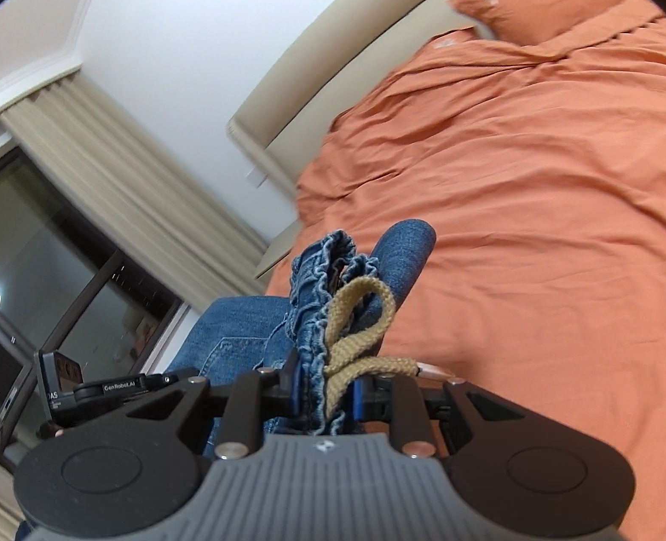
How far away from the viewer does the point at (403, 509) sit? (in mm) It's about 39 mm away.
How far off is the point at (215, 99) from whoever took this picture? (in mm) Approximately 1397 mm.
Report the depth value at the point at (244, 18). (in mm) It's 1069 mm away.
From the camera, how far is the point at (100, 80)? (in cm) It's about 134.9 cm away.
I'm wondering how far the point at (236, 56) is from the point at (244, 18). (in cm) Close to 20.4 cm.
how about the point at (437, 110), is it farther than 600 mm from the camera Yes.
